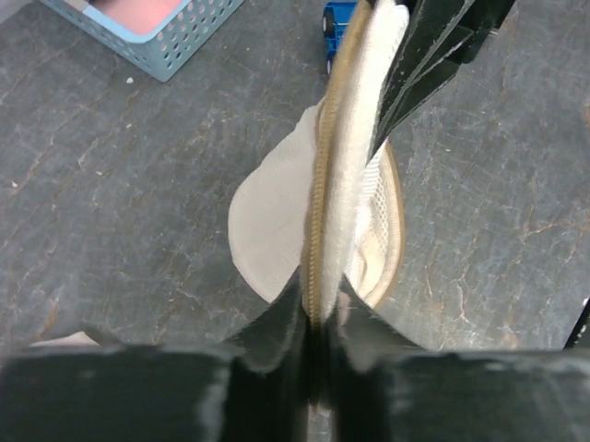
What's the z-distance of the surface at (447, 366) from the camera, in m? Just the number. 0.032
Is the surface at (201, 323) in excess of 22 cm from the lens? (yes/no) yes
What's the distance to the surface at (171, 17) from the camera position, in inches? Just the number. 14.9
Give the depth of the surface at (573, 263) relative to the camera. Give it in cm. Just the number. 42.8
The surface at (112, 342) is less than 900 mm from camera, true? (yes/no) yes
